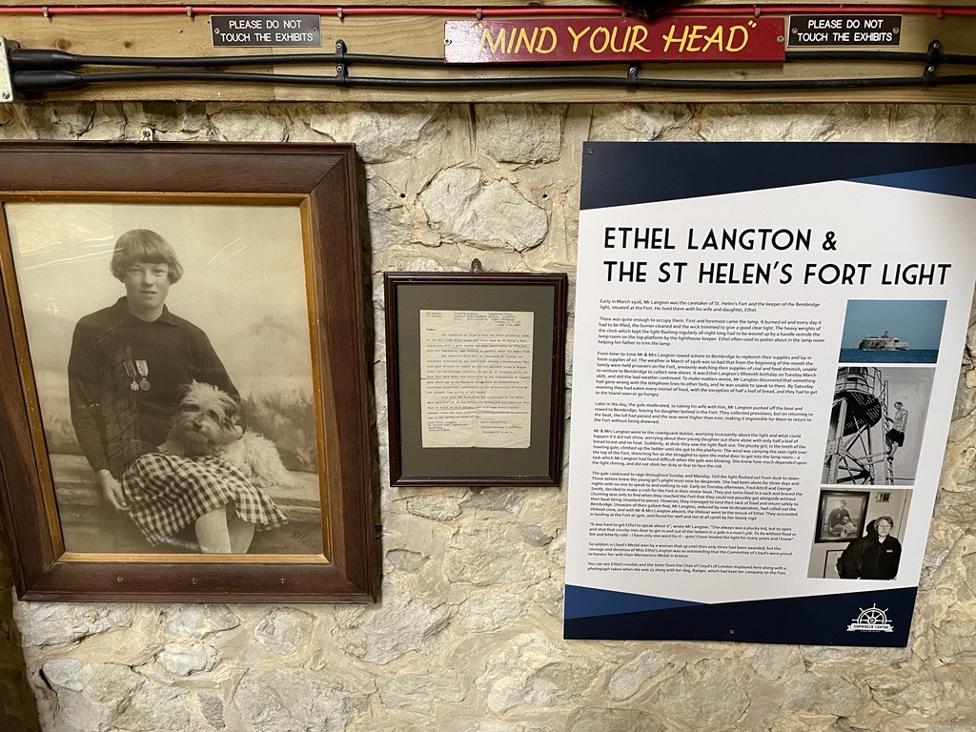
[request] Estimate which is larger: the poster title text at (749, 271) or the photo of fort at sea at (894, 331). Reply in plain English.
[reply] Between the poster title text at (749, 271) and the photo of fort at sea at (894, 331), the one that would be longer end to end is the poster title text.
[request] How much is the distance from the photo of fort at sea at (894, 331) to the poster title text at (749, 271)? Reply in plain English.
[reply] The poster title text at (749, 271) lies at a distance from the photo of fort at sea at (894, 331) of about 0.25 m.
